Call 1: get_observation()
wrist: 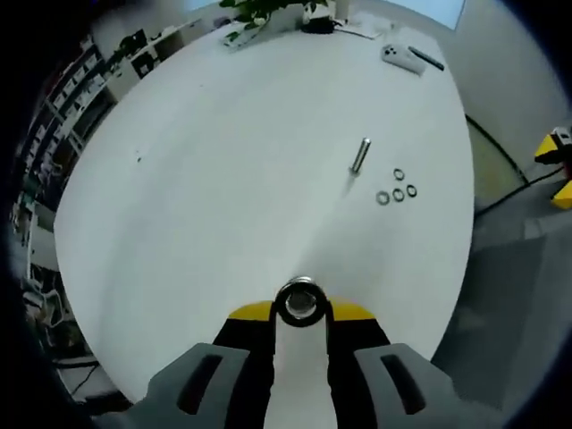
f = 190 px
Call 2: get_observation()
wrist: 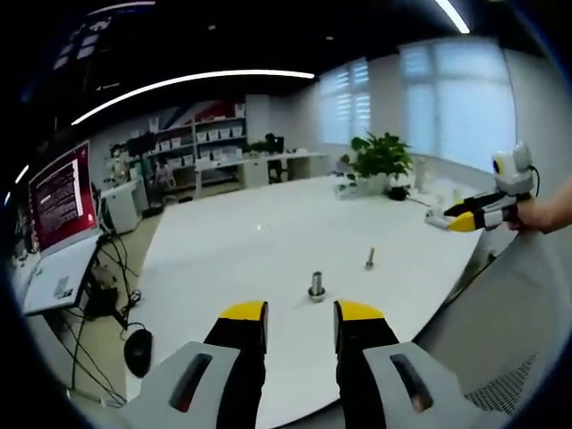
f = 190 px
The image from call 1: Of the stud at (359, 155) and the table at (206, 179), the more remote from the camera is the table.
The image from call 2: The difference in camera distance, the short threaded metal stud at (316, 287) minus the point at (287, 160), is -398 centimeters.
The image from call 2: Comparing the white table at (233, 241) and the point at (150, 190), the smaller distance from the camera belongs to the white table at (233, 241).
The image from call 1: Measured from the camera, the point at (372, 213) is 22 centimeters away.
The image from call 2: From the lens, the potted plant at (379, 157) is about 90 centimeters away.
